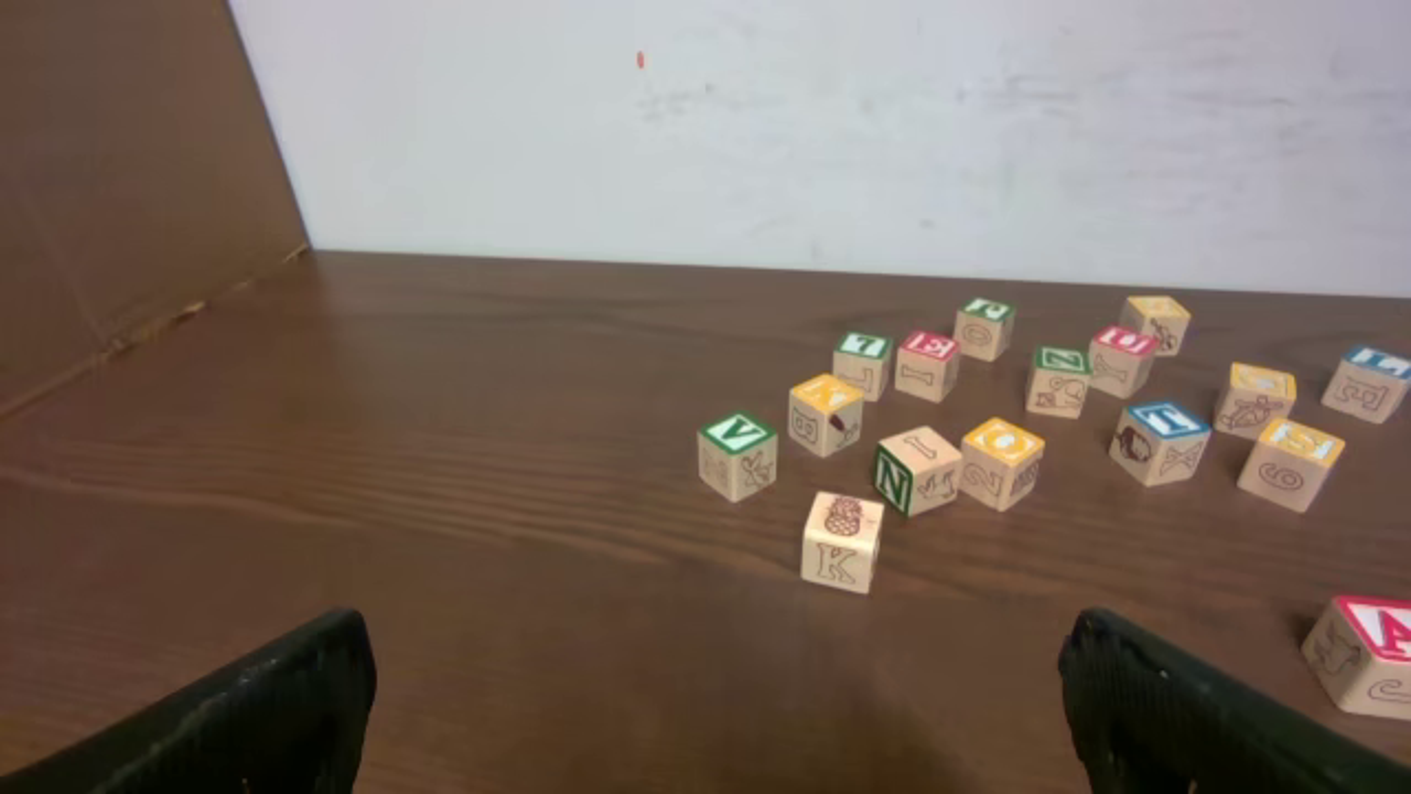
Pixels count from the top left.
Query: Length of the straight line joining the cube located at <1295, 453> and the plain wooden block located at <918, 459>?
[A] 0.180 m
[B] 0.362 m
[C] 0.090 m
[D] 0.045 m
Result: [A]
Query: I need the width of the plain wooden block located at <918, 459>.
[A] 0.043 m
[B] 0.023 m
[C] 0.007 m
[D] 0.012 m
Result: [A]
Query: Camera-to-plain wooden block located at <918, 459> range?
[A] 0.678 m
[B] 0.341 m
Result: [B]
